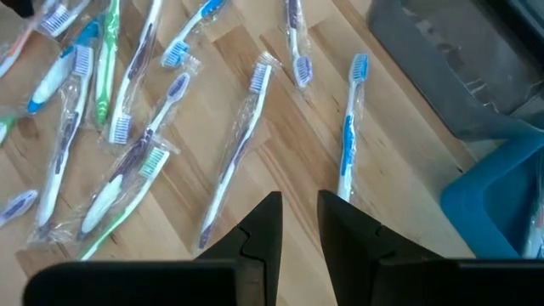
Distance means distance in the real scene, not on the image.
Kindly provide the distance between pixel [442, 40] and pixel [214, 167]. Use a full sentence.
The distance from pixel [442, 40] to pixel [214, 167] is 273 mm.
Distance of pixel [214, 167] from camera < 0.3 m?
Yes
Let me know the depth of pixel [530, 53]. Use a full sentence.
The camera sees pixel [530, 53] at a depth of 289 mm.
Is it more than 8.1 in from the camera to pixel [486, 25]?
Yes
